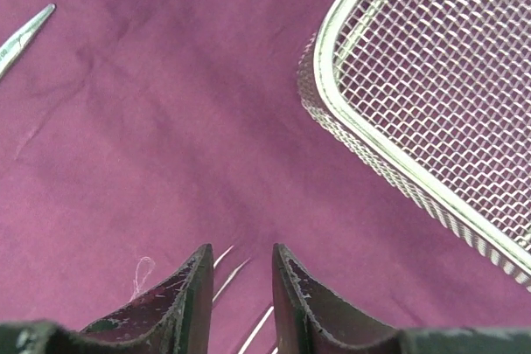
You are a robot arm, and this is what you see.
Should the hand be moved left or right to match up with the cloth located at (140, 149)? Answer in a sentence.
From the hand's current position, the cloth located at (140, 149) is to the left.
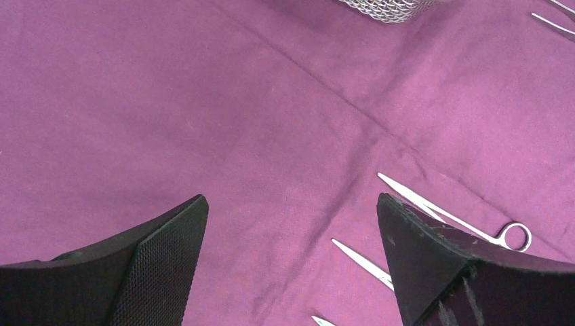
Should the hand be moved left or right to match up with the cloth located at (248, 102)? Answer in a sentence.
From the hand's current position, the cloth located at (248, 102) is to the left.
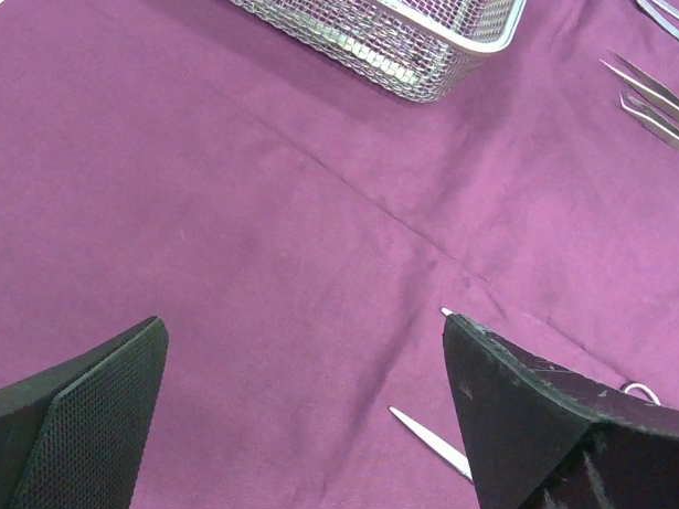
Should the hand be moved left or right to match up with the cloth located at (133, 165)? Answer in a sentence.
From the hand's current position, the cloth located at (133, 165) is to the left.
